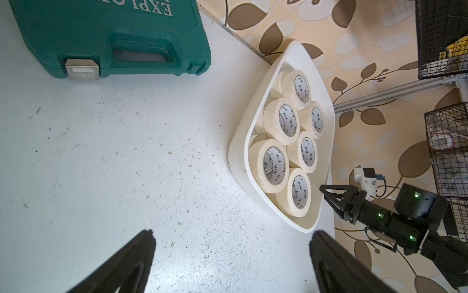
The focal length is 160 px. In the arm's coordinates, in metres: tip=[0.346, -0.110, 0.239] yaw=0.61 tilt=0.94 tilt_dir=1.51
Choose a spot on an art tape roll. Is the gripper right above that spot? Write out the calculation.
Art tape roll: pixel (293, 197)
Where the gripper would land: (143, 204)
Gap right in the picture ~ 0.312 m
Gap up in the picture ~ -0.004 m
Picture right, in the arm's axes = (cos(yaw), sin(yaw)) = (cos(0.61), sin(0.61)) = (0.820, 0.573)
Picture up, in the arm's axes = (-sin(yaw), cos(yaw)) = (-0.573, 0.820)
Move = gap right * picture right + gap up * picture up = 0.312 * (0.820, 0.573) + (-0.004) * (-0.573, 0.820) = (0.258, 0.175) m
Target = tip + move = (0.346, -0.110) + (0.258, 0.175) = (0.604, 0.065) m
Distance to move = sqrt(0.258**2 + 0.175**2) = 0.312 m
Lined up (within 0.02 m)? 0.312 >= 0.02, so no
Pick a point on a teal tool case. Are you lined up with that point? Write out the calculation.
Teal tool case: pixel (139, 37)
Where the gripper would land: (143, 204)
Gap right in the picture ~ -0.040 m
Gap up in the picture ~ 0.232 m
Picture right, in the arm's axes = (cos(yaw), sin(yaw)) = (cos(0.61), sin(0.61)) = (0.820, 0.573)
Picture up, in the arm's axes = (-sin(yaw), cos(yaw)) = (-0.573, 0.820)
Move = gap right * picture right + gap up * picture up = -0.040 * (0.820, 0.573) + 0.232 * (-0.573, 0.820) = (-0.166, 0.167) m
Target = tip + move = (0.346, -0.110) + (-0.166, 0.167) = (0.180, 0.057) m
Distance to move = sqrt((-0.166)**2 + 0.167**2) = 0.235 m
Lined up (within 0.02 m)? 0.235 >= 0.02, so no
